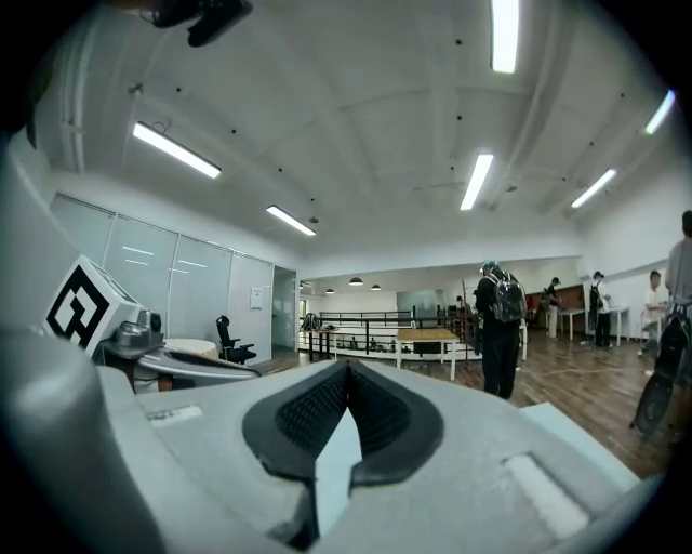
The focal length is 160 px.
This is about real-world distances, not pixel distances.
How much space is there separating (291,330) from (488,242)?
5.513 m

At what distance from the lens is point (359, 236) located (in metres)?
4.346

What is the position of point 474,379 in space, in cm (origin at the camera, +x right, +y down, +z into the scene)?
(202.5, 162.5, 200.0)

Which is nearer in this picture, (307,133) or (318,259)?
(307,133)

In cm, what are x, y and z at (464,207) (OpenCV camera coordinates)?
(185.4, -114.0, 217.5)

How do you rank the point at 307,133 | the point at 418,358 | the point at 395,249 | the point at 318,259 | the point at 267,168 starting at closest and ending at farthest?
the point at 307,133
the point at 267,168
the point at 418,358
the point at 395,249
the point at 318,259

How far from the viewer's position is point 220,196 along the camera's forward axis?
2568 millimetres

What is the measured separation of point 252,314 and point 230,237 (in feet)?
5.536

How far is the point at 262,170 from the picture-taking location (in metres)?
2.443

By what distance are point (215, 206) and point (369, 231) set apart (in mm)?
3599

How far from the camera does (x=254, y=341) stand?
10.498 ft

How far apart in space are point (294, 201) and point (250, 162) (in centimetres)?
128.9

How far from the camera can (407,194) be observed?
3.230 meters

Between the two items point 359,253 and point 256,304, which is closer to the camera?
point 256,304

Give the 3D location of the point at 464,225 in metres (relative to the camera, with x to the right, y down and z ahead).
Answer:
(2.769, -1.263, 3.330)

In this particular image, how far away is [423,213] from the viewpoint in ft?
12.270

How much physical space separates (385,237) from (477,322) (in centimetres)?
293.2

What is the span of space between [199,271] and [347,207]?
3.411 metres

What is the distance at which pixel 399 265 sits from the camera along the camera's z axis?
3843mm

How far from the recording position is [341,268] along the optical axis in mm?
4438

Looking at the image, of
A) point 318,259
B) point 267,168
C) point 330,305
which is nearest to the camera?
point 267,168

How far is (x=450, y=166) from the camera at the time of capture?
2298 millimetres

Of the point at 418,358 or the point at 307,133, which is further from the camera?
the point at 418,358
